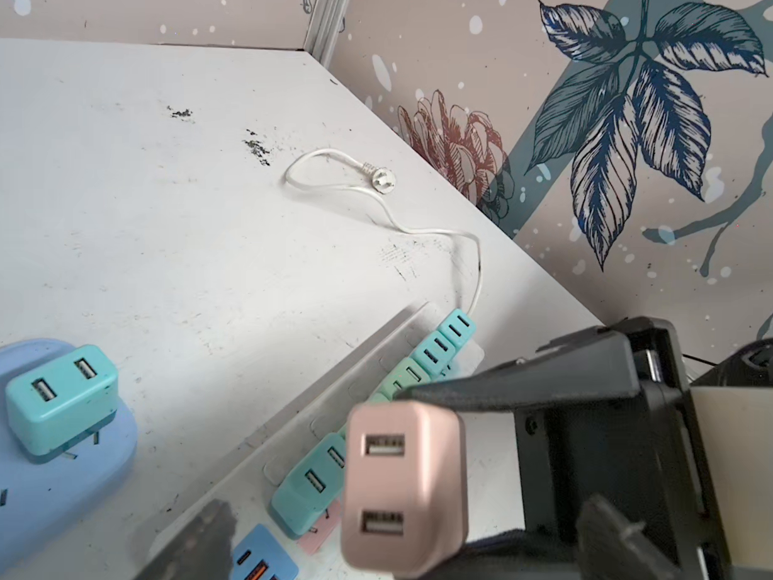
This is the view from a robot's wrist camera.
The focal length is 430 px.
Suppose a bug flipped the camera feed horizontally. Would the pink plug then show up to the right or left of the teal adapter?
left

When painting this scene from back to front, would the teal adapter be painted before the pink plug?
yes

If the image is split into two equal columns numbered 0 and 1 from the right, which holds the teal adapter, column 0 or column 1?
column 1

With depth measured from the camera, does `depth(the teal adapter) > depth(the pink plug)` hold?
yes

